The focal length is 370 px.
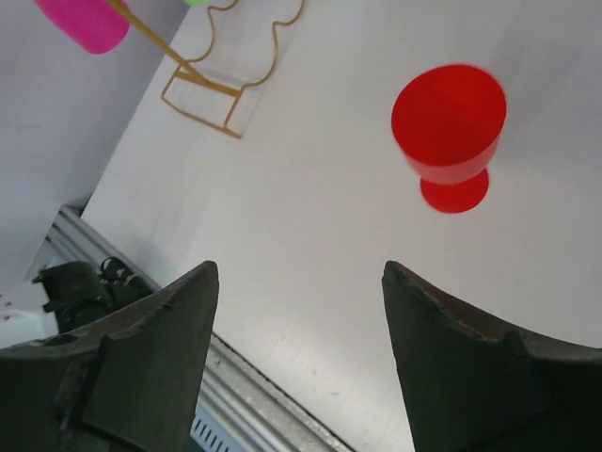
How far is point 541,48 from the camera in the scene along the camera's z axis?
417 mm

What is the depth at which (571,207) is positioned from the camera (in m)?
0.371

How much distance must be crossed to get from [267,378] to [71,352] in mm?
449

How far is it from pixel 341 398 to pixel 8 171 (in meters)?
0.677

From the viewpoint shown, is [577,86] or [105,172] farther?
[105,172]

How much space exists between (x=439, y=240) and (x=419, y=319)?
1.109ft

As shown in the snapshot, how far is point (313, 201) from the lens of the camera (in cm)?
49.9

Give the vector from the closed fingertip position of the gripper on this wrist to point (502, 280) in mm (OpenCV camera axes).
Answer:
(211, 40, 234)

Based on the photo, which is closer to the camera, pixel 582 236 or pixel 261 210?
pixel 582 236

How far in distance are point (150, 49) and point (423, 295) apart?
0.810m

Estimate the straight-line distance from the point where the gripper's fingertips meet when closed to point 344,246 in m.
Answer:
0.322

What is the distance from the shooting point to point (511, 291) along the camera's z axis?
37.8 cm

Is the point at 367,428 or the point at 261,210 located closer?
the point at 367,428

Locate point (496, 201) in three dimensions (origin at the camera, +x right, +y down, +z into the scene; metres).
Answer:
(0.212, -0.026, 0.403)

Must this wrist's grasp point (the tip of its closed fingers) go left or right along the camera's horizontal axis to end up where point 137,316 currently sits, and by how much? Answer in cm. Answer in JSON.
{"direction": "left", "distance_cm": 3.9}

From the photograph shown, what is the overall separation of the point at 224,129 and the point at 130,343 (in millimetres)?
557

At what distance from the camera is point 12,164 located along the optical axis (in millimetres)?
645

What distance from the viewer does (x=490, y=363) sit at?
66 mm

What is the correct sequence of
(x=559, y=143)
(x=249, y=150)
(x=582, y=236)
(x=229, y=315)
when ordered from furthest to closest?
(x=249, y=150) > (x=229, y=315) > (x=559, y=143) > (x=582, y=236)

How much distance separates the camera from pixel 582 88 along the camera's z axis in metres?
0.391

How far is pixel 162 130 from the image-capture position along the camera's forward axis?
0.663 metres

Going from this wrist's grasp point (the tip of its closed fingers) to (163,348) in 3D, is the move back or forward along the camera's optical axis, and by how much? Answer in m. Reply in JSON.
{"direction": "back", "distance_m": 0.059}

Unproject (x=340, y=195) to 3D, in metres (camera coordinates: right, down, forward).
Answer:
(0.047, -0.040, 0.485)

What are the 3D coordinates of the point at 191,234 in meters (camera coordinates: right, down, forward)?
(-0.178, 0.014, 0.579)

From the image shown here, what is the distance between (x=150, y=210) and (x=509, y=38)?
1.914 ft

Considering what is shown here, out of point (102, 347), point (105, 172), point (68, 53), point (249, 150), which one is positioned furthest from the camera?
point (105, 172)

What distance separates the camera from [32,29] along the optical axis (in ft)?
1.907
